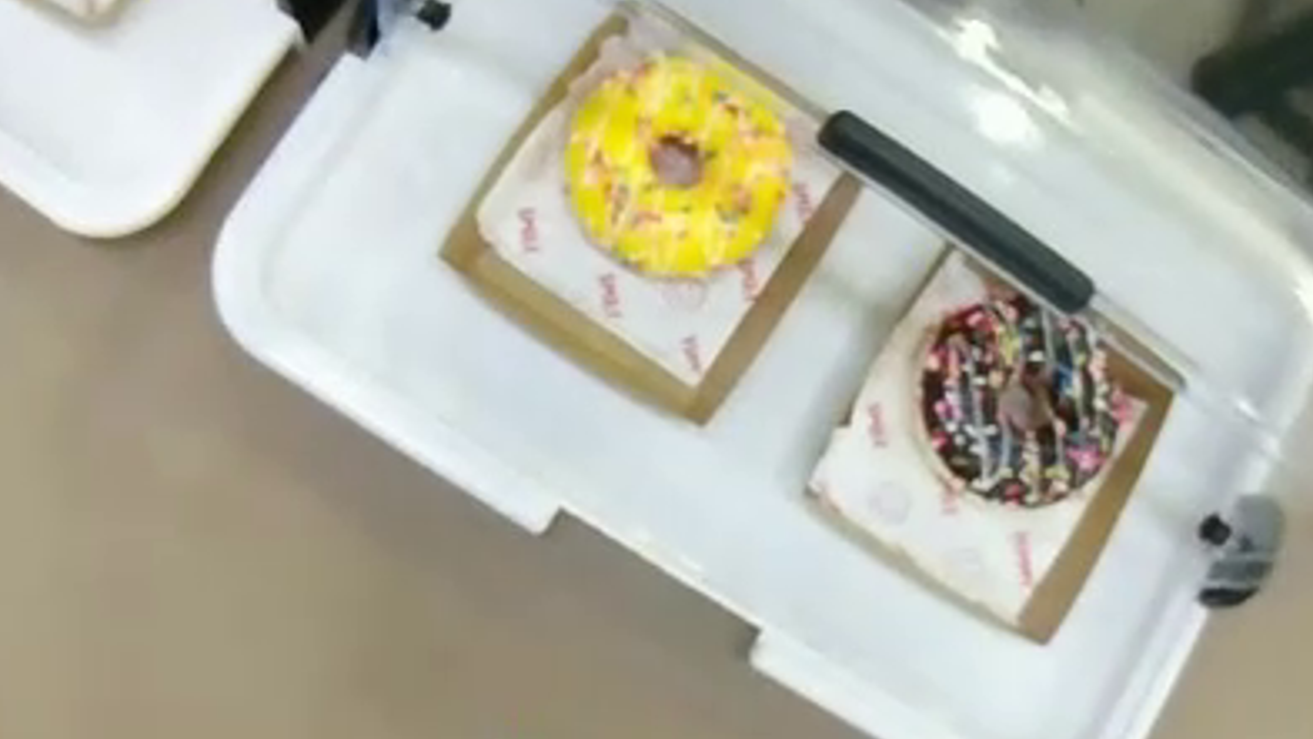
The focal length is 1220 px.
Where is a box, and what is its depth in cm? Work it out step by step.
Position in the image: (633, 329)
Edges: (525, 121), (792, 299)
Size in the image = sqrt((792 - 525)^2 + (299 - 121)^2) = 321 px
Physical size: about 13.6 cm
Depth = focal length * physical size / size in the image = 1220 * 13.6 / 321 = 51.7 cm
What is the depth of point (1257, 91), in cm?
150.6
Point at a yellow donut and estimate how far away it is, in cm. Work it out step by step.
Position in the image: (676, 148)
Edges: (568, 136), (779, 200)
Size in the image = sqrt((779 - 568)^2 + (200 - 136)^2) = 220 px
Physical size: about 9.1 cm
Depth = focal length * physical size / size in the image = 1220 * 9.1 / 220 = 50.5 cm
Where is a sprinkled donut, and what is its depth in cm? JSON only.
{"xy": [1017, 399], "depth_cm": 51.4}
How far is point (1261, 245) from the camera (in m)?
0.40
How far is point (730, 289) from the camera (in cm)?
52.2
